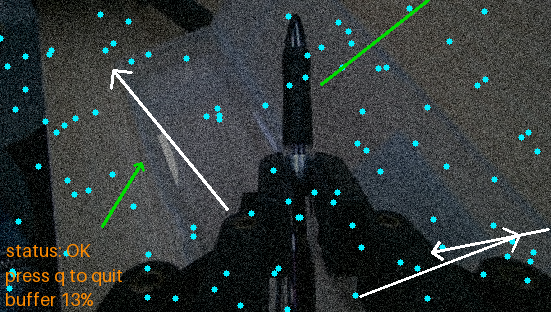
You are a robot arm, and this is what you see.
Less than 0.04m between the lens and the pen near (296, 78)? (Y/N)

N

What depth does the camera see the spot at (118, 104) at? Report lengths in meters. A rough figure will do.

0.20m

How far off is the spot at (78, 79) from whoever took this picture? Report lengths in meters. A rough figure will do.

0.21m

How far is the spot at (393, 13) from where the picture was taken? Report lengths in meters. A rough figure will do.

0.23m

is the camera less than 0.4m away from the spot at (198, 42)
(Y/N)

Y

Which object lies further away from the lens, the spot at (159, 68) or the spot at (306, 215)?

the spot at (159, 68)

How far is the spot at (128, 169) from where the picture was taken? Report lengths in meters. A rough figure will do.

0.18m

